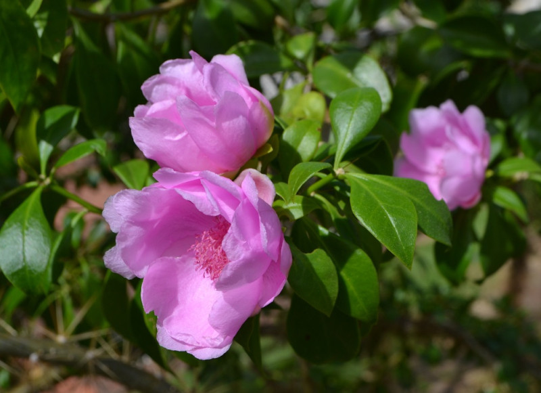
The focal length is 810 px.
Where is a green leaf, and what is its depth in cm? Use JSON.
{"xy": [88, 84], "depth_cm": 30.6}
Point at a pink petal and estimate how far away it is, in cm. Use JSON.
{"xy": [182, 304], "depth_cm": 22.5}
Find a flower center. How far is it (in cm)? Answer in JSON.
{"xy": [211, 249], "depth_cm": 23.0}
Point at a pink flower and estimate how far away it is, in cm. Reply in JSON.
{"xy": [199, 253], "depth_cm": 23.2}
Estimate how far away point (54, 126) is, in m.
0.283
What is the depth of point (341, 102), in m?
0.252
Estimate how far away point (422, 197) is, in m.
0.236
